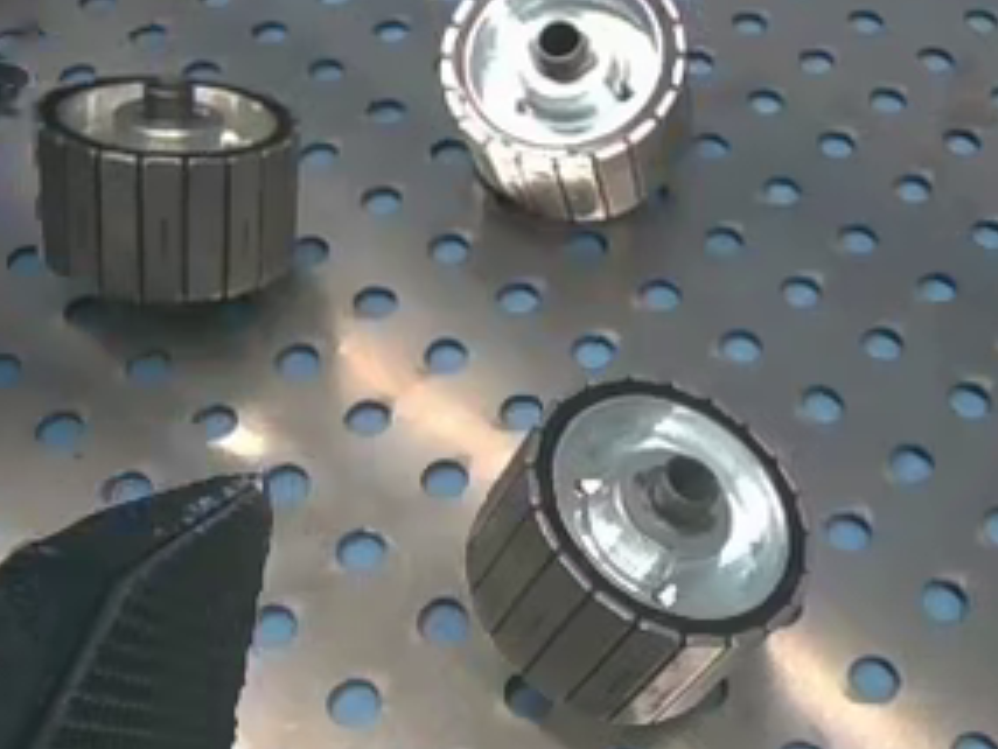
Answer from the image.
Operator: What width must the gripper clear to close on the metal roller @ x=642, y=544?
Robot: Something like 4.3 cm.
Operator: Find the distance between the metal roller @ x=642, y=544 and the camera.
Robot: Close to 16.8 cm.
